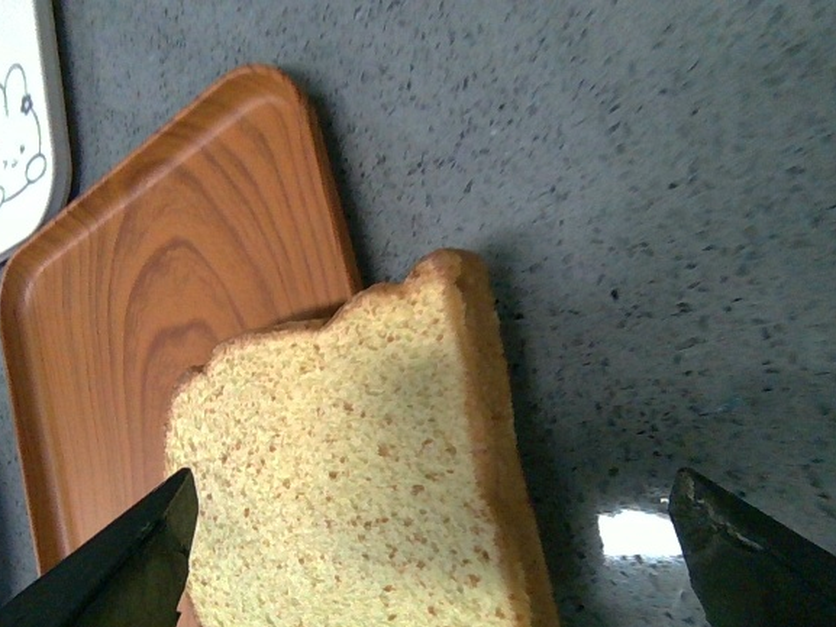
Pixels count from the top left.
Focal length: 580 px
How much lateral travel brings the tool tip in line with the orange tray near <210, 238>?
Answer:
Roughly 7.1cm to the left for the orange tray near <210, 238>.
Along the approach direction, how far must the gripper still advance to reach the orange tray near <210, 238>?
Answer:
13.8cm along the approach axis.
